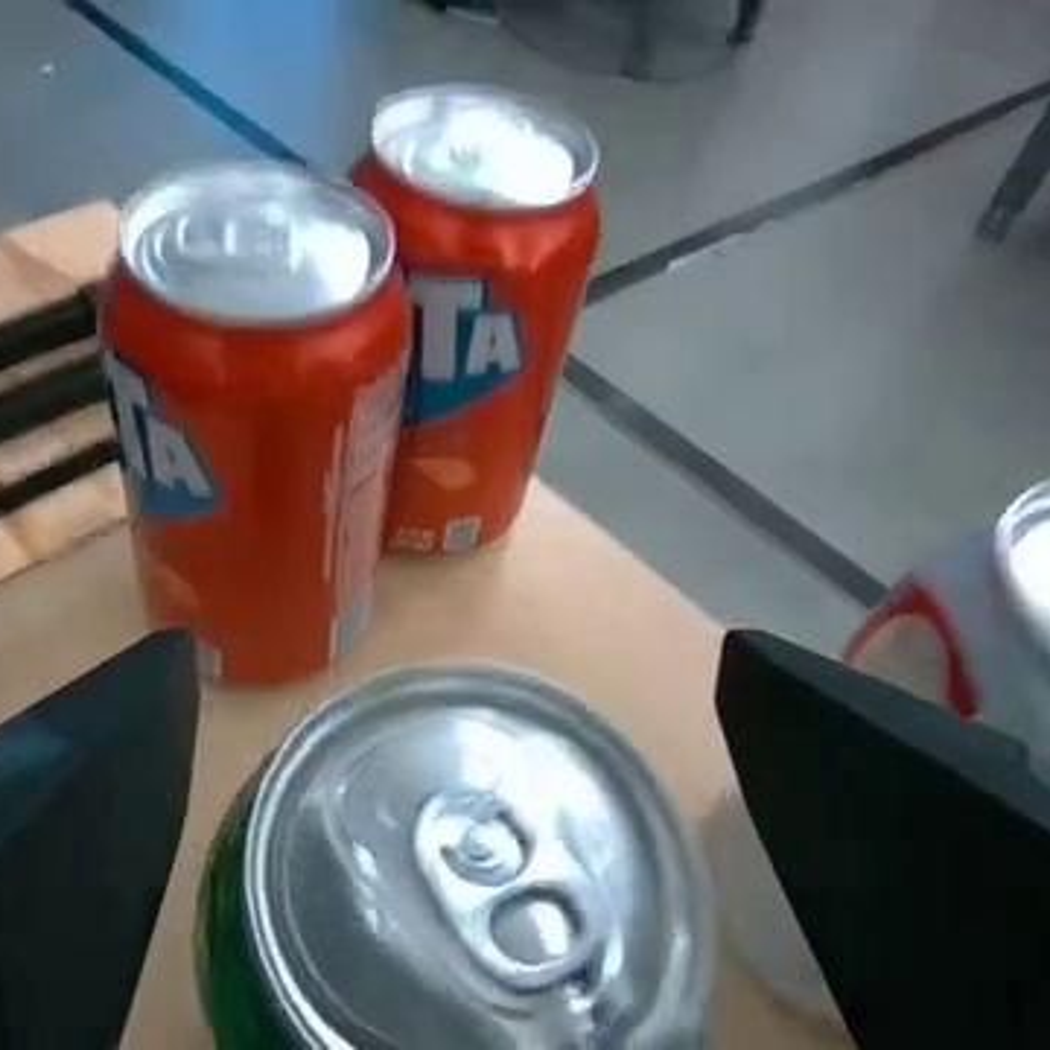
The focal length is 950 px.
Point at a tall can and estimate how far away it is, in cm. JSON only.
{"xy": [479, 161], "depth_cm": 21.8}
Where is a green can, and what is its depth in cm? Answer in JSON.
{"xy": [453, 902], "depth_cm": 10.1}
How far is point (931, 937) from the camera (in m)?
0.073
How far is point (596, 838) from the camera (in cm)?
10.9
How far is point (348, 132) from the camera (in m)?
2.578
